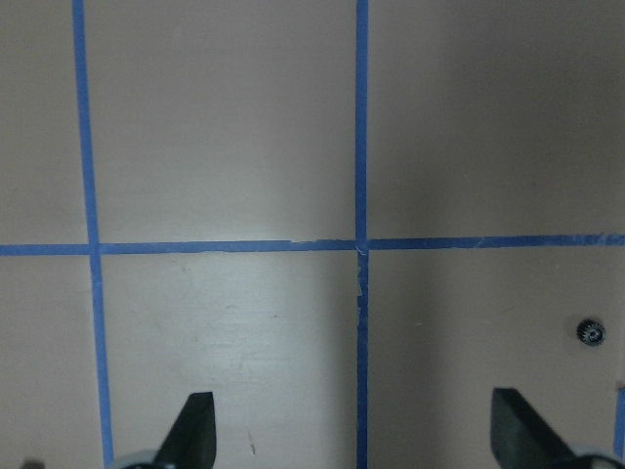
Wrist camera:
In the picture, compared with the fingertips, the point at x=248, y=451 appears lower.
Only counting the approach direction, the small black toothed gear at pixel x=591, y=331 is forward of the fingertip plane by 24.4 cm.
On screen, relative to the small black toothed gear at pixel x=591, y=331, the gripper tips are lower.
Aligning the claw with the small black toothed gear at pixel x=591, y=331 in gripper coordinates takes 23.4 cm right and 5.6 cm down.
